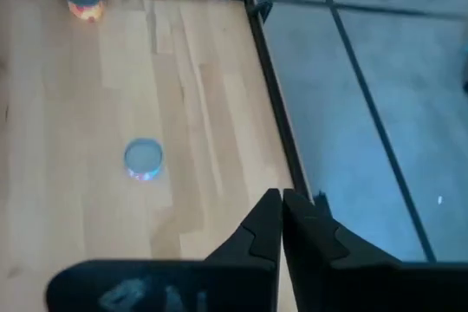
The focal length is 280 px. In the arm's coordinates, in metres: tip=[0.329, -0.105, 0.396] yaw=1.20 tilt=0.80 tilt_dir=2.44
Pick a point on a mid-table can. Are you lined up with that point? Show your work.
Mid-table can: at (142, 157)
Spot straight below the gripper: (177, 253)
Error right in the picture ≈ -0.075 m
Error up in the picture ≈ 0.152 m
Picture right, in the arm's axes = (cos(yaw), sin(yaw)) = (cos(1.20), sin(1.20)) = (0.362, 0.932)
Picture up, in the arm's axes = (-sin(yaw), cos(yaw)) = (-0.932, 0.362)
Move = error right * picture right + error up * picture up = -0.075 * (0.362, 0.932) + 0.152 * (-0.932, 0.362) = (-0.169, -0.015) m
New position = tip + move = (0.329, -0.105) + (-0.169, -0.015) = (0.160, -0.120) m
Length of the move = sqrt((-0.169)^2 + (-0.015)^2) = 0.170 m
Lined up (within 0.02 m)? 0.170 >= 0.02, so no
